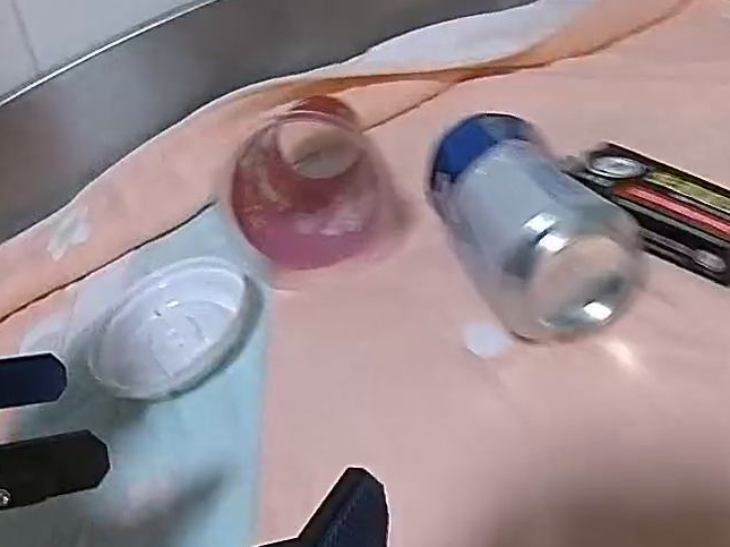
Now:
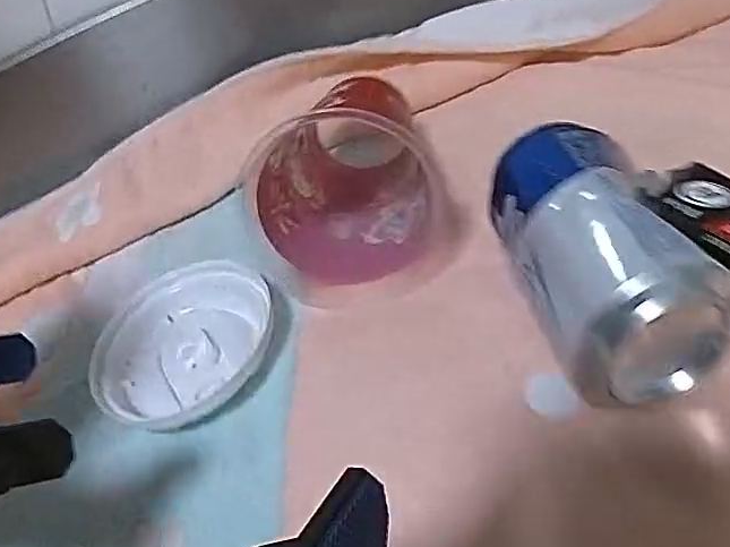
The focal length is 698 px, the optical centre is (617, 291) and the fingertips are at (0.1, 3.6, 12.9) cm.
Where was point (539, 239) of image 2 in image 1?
[467, 202]
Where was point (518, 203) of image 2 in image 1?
[450, 178]
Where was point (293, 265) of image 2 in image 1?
[264, 255]
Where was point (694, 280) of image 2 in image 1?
[593, 217]
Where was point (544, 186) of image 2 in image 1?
[469, 158]
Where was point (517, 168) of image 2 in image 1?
[449, 151]
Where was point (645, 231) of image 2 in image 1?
[551, 182]
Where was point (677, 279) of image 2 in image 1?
[577, 215]
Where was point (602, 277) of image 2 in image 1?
[514, 222]
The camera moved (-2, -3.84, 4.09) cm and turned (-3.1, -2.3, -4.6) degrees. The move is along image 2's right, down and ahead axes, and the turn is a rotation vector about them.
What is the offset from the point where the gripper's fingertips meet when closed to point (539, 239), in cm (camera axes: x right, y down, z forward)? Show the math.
Same point in image 1: (467, 202)
Lens distortion: small
Corrected for the turn = (467, 202) rotated by (3.1, 2.3, 4.6) degrees = (504, 153)
Parallax in y = 153 - 239 = -86 px
Pixels from centre = 153 - 291 = -138 px
Depth = (focal length * move down - pixels from centre * move ahead) / parallax = (698 * (-3.84) - (-138) * 4.09) / (-86) = (-2680.32 - (-564.42)) / (-86) = -2115.9 / (-86) = 24.6 cm
Right of the camera = (x - centre x) * depth / focal length = (539 - 617) * 24.6 / 698 = -2.7 cm
Down from the camera = (y - centre y) * depth / focal length = (239 - 291) * 24.6 / 698 = -1.8 cm
Offset = (right, down, depth) - fingertips = (-2.7, -1.8, 24.6) - (0.1, 3.6, 12.9) = (-2.8, -5.4, 11.7) cm
If I closed now, would that point be between the fingertips? no
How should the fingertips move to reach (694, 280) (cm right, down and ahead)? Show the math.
Same point in image 1: (593, 217)
Lens distortion: small
Corrected for the turn = (593, 217) rotated by (3.1, 2.3, 4.6) degrees = (629, 178)
Parallax in y = 178 - 280 = -102 px
Pixels from centre = 178 - 291 = -113 px
Depth = (focal length * move down - pixels from centre * move ahead) / parallax = (698 * (-3.84) - (-113) * 4.09) / (-102) = (-2680.32 - (-462.17)) / (-102) = -2218.15 / (-102) = 21.7 cm
Right of the camera = (x - centre x) * depth / focal length = (694 - 617) * 21.7 / 698 = 2.4 cm
Down from the camera = (y - centre y) * depth / focal length = (280 - 291) * 21.7 / 698 = -0.3 cm
Offset = (right, down, depth) - fingertips = (2.4, -0.3, 21.7) - (0.1, 3.6, 12.9) = (2.3, -3.9, 8.8) cm
If I closed now, would that point be between the fingertips? no
